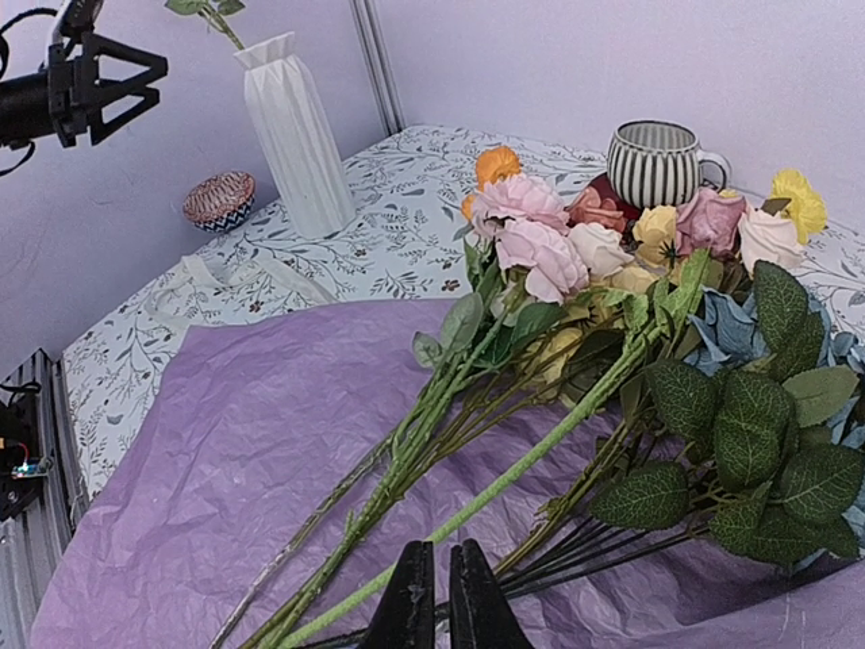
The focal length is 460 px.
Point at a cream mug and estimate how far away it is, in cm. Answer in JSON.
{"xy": [656, 158], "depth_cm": 37.4}
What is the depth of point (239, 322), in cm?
44.6
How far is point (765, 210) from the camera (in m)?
0.230
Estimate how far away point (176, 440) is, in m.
0.334
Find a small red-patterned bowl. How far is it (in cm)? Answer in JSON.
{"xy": [218, 206], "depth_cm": 60.1}
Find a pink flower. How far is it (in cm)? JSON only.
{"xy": [530, 244], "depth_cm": 27.7}
